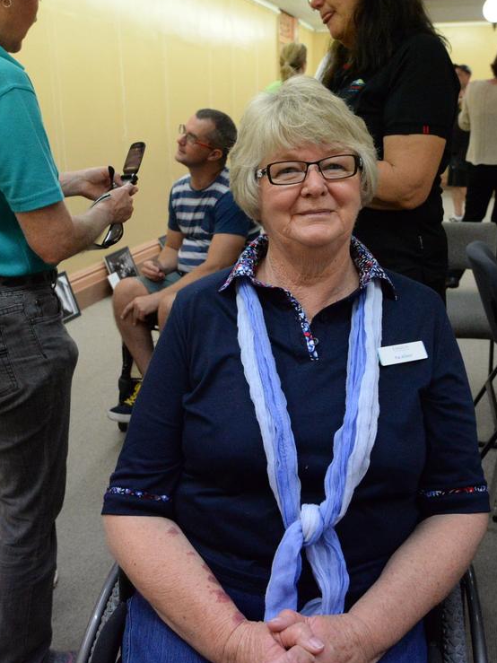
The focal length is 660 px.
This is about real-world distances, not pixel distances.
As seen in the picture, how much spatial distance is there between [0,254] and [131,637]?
78cm

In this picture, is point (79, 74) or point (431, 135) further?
point (79, 74)

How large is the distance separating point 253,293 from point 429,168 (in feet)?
2.20

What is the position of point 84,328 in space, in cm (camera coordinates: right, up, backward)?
(-113, 2, -452)

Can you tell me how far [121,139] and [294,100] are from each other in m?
4.45

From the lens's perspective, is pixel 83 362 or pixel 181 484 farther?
pixel 83 362

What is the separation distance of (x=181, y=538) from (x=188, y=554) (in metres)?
0.04

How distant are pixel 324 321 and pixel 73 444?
206cm

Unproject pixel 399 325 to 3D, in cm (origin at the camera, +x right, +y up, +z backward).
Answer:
(27, 1, -118)

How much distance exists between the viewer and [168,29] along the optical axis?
235 inches

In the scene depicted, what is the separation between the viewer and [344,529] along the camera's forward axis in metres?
1.11

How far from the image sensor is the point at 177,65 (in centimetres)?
626

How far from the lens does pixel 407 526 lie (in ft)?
3.78

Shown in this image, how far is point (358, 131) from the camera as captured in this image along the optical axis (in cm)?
125

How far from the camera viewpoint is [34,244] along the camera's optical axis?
132 cm

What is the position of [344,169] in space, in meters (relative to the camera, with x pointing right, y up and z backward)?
(0.18, 0.30, -1.23)

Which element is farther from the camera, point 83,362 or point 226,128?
point 83,362

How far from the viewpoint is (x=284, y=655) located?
37.9 inches

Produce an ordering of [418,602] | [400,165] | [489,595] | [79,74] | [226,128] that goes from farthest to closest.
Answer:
[79,74], [226,128], [489,595], [400,165], [418,602]

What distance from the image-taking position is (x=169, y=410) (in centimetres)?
116

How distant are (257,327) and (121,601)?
1.85 feet

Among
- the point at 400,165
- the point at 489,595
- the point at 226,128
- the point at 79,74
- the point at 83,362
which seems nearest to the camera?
the point at 400,165

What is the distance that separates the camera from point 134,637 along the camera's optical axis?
111cm
